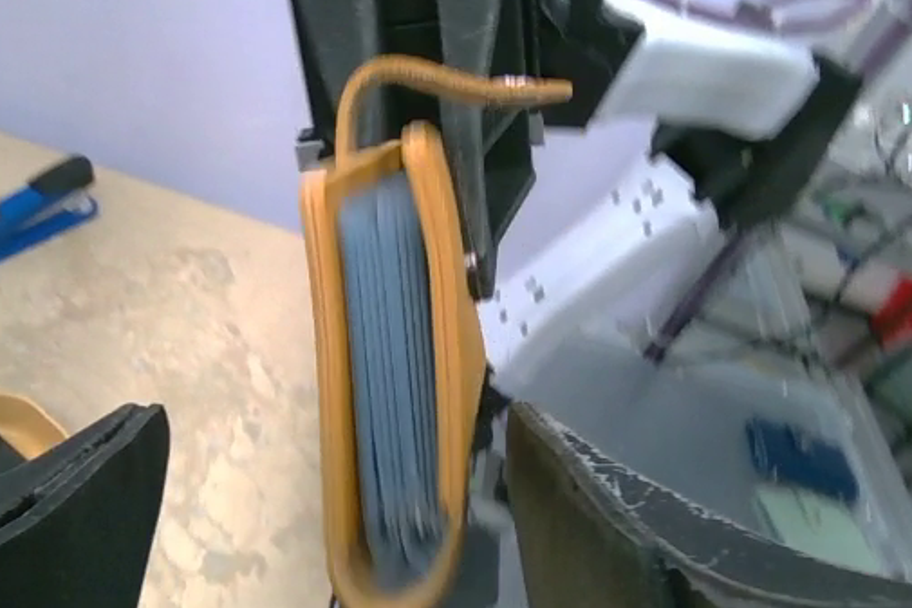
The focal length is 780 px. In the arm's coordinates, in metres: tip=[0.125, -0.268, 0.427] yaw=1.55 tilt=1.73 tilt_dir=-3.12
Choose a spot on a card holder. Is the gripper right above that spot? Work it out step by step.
Card holder: at (390, 374)
Going straight down, the gripper lands at: (334, 421)
Gap right in the picture ≈ 0.001 m
Gap up in the picture ≈ -0.015 m (measured in the arm's xy plane; from this camera angle, the point appears above the landing spot)
Picture right, in the arm's axes = (cos(yaw), sin(yaw)) = (cos(1.55), sin(1.55)) = (0.021, 1.000)
Picture up, in the arm's axes = (-sin(yaw), cos(yaw)) = (-1.000, 0.021)
Move = gap right * picture right + gap up * picture up = 0.001 * (0.021, 1.000) + (-0.015) * (-1.000, 0.021) = (0.015, 0.001) m
New position = tip + move = (0.125, -0.268) + (0.015, 0.001) = (0.140, -0.267) m
Distance to move = sqrt(0.015^2 + 0.001^2) = 0.015 m
Lined up (within 0.02 m)? 0.015 < 0.02, so yes
